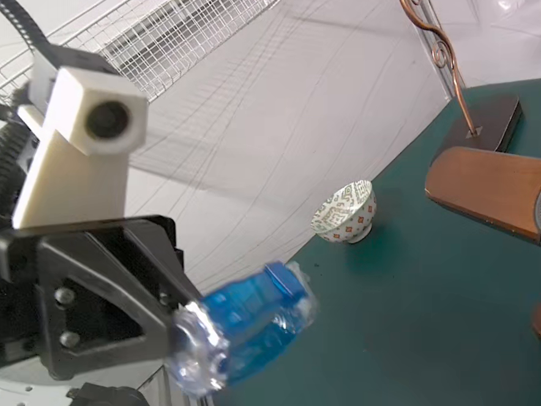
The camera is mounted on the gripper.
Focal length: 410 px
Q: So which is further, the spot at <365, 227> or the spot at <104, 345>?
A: The spot at <365, 227>
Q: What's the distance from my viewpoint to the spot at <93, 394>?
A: 44cm
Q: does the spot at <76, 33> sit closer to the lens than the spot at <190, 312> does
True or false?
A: False
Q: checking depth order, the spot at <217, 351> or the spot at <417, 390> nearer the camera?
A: The spot at <217, 351>
